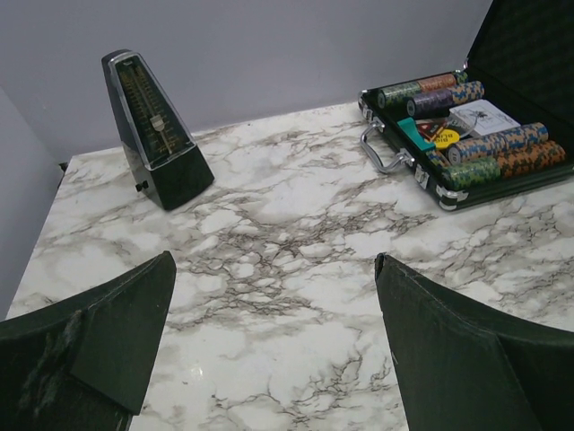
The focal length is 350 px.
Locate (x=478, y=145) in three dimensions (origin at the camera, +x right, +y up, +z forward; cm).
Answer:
(26.1, 10.3, 48.1)

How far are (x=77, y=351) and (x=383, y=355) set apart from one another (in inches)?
12.39

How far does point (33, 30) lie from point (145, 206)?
0.306 m

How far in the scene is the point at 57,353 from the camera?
2.94 inches

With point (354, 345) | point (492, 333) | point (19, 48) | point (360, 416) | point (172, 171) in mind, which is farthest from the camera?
point (19, 48)

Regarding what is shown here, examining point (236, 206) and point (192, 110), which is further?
point (192, 110)

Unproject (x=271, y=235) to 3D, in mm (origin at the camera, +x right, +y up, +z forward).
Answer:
(-24, -21, 466)

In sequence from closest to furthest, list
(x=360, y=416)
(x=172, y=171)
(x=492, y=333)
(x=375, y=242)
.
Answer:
(x=492, y=333)
(x=360, y=416)
(x=375, y=242)
(x=172, y=171)

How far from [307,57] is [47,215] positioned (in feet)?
1.736

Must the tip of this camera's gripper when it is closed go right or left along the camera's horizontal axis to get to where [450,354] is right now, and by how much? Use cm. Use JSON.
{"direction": "right", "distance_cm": 4.5}

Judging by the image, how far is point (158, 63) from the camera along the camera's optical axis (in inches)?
22.87

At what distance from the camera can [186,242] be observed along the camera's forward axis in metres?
0.472

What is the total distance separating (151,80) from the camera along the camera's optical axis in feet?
1.441

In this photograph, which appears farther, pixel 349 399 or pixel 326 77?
pixel 326 77

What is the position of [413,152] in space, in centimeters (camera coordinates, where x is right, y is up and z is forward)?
(17.6, 9.6, 49.9)

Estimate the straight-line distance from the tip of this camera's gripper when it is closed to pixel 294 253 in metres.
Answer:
0.294

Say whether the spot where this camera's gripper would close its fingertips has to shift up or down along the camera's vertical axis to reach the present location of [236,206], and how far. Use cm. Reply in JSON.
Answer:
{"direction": "up", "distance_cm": 3.7}

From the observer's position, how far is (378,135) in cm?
59.7

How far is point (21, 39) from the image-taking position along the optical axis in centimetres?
51.9

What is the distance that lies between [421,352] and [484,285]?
0.336m

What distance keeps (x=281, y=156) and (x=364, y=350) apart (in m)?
0.345

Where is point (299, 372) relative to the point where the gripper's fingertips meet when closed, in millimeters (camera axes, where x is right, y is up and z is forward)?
(16, -129, 191)

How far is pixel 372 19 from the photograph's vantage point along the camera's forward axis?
593 millimetres

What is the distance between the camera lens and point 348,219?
18.60 inches

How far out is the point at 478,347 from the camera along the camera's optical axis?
7.1 cm

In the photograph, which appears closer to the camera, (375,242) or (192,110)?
(375,242)

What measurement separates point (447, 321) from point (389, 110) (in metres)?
0.589
